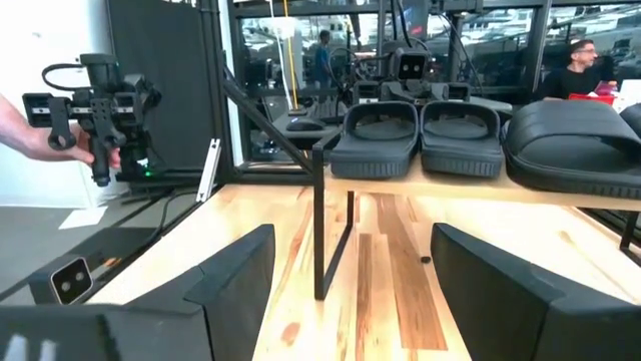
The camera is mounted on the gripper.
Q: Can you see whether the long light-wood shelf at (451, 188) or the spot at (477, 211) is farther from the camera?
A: spot at (477, 211)
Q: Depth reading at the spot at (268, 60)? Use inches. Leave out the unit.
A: 140.6
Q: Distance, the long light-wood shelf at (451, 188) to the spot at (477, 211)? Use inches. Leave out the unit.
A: 13.2
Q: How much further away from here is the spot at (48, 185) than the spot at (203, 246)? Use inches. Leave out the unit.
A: 82.6
